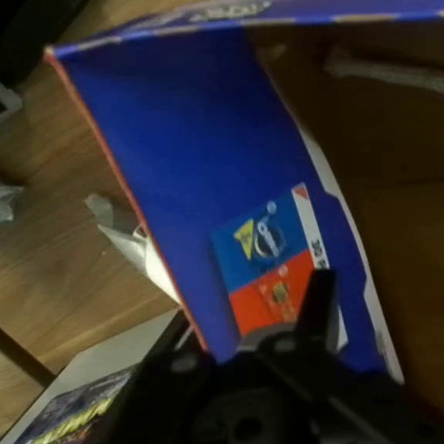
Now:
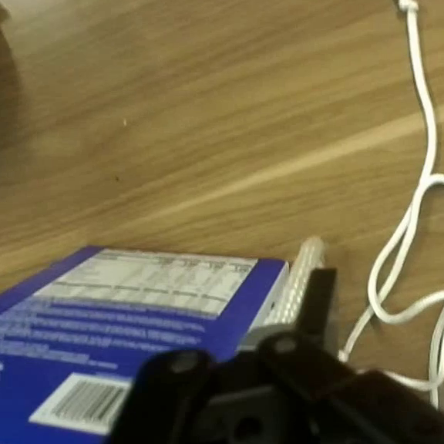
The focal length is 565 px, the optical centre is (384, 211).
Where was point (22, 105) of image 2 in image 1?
out of view
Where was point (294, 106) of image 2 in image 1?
out of view
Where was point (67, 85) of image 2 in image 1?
out of view
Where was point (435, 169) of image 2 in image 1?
out of view
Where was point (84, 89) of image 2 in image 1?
out of view
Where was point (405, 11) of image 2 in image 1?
out of view
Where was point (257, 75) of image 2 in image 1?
out of view
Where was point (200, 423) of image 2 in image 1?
on the gripper
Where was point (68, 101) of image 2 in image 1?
out of view
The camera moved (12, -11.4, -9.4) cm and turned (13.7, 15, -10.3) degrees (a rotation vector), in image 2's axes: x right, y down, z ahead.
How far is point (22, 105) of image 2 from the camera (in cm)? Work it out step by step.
Same point in image 1: out of view, so can't triangulate
Depth ≈ 42.6 cm
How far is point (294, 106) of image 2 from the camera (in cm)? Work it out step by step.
Same point in image 1: out of view, so can't triangulate
Depth ≈ 41.8 cm
